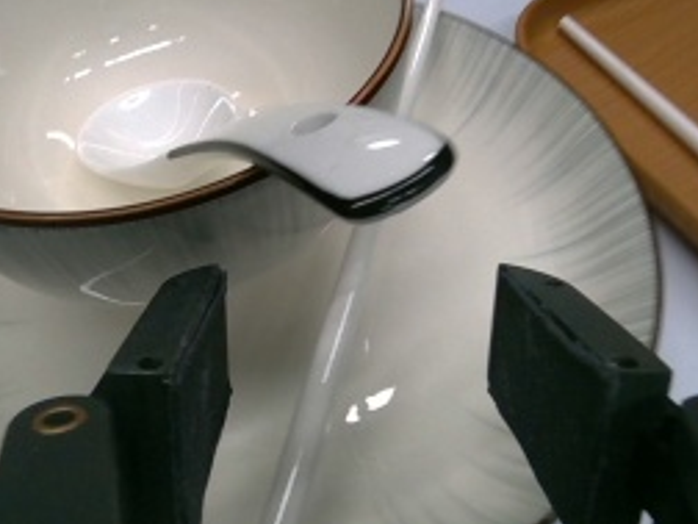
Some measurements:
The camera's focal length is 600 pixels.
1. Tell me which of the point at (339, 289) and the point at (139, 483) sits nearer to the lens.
point at (139, 483)
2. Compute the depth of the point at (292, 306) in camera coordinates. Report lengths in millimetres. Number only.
156
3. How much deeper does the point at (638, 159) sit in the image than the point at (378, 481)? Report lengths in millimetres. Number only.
59
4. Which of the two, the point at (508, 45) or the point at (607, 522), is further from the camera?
point at (508, 45)
